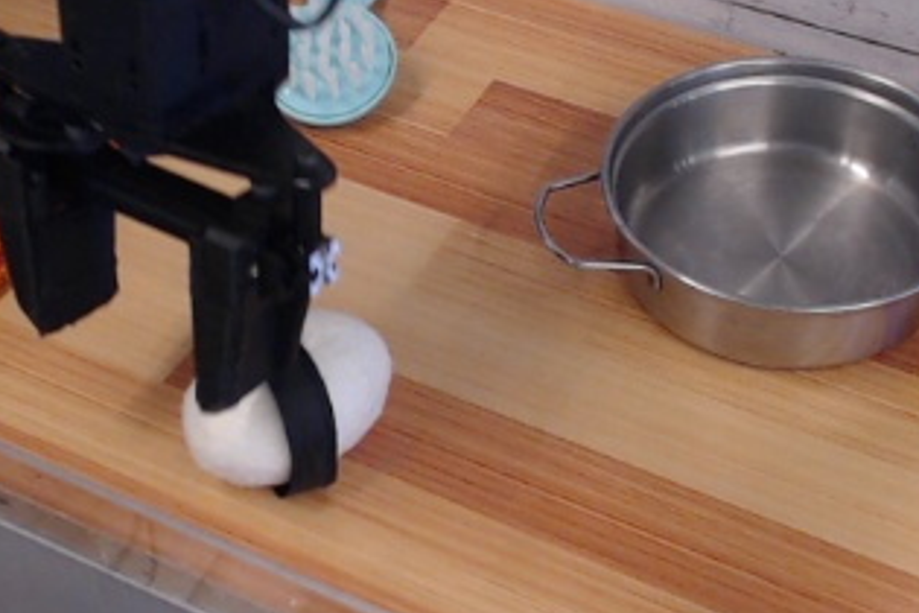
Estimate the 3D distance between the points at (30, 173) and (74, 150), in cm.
1.1
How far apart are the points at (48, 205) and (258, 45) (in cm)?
6.6
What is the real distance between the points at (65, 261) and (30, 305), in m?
0.01
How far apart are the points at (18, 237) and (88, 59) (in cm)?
5.8
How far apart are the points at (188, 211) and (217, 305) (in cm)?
2.3
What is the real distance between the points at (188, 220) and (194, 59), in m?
0.04
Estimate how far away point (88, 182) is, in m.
0.41
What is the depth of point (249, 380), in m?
0.41
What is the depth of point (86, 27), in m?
0.37
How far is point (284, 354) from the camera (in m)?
0.41
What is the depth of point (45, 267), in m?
0.42
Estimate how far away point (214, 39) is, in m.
0.38
